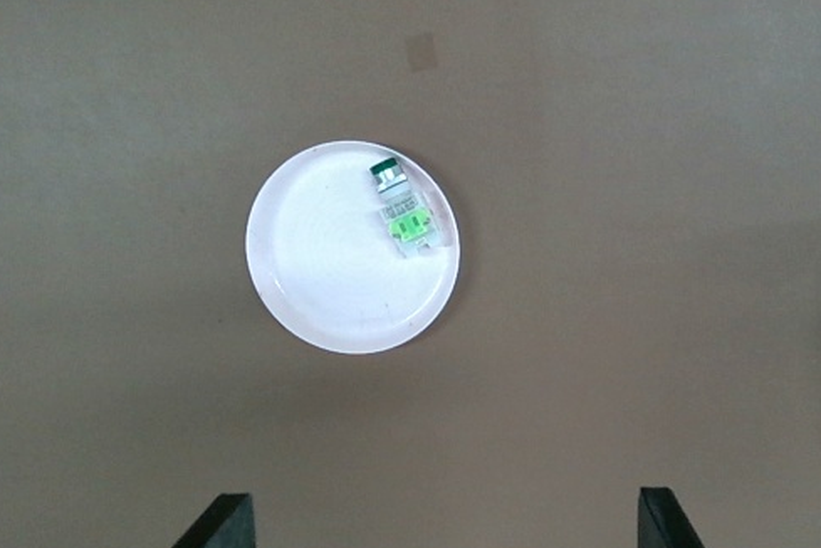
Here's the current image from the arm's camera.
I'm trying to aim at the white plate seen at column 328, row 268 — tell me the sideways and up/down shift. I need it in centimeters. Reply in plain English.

Shift it 13.6 cm to the left and 1.7 cm up.

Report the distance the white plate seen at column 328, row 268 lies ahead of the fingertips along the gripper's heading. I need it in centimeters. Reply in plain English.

41.5 cm forward.

